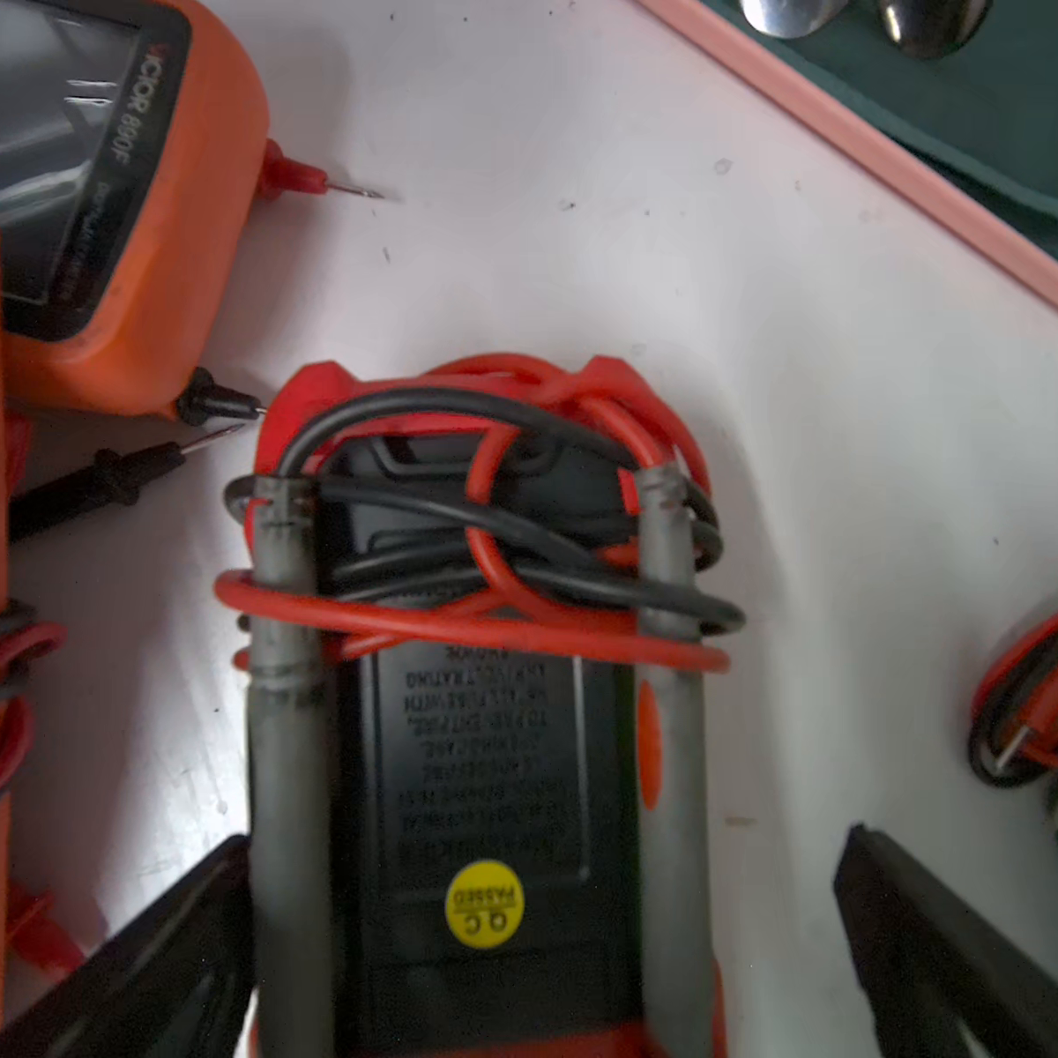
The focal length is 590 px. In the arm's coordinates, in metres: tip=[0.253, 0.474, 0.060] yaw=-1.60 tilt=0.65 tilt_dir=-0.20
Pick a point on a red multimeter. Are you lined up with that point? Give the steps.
Red multimeter: at (481, 733)
Where the gripper would land if lowered vertically: (553, 863)
Error right in the image ≈ -0.013 m
Error up in the image ≈ 0.020 m
Image right, in the arm's axes = (cos(yaw), sin(yaw)) = (cos(-1.60), sin(-1.60)) = (-0.029, -1.000)
Image up, in the arm's axes = (-sin(yaw), cos(yaw)) = (1.000, -0.029)
Move = error right × image right + error up × image up = -0.013 × (-0.029, -1.000) + 0.020 × (1.000, -0.029) = (0.020, 0.012) m
New position = tip + move = (0.253, 0.474) + (0.020, 0.012) = (0.273, 0.486) m
Length of the move = √(0.020² + 0.012²) = 0.023 m
Lined up (within 0.02 m)? 0.023 ≥ 0.02, so no
